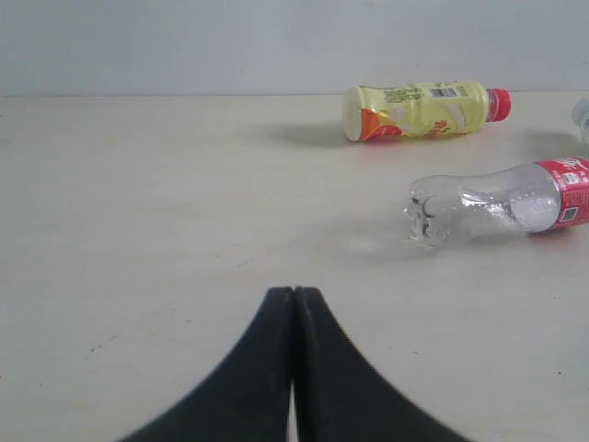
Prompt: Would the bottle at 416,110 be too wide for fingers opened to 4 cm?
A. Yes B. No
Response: A

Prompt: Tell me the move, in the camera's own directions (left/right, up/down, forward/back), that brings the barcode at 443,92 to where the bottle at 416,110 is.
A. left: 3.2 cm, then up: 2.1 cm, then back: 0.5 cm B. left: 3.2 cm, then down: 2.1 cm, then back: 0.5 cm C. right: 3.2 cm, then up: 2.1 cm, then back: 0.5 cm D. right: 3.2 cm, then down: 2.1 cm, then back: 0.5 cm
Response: B

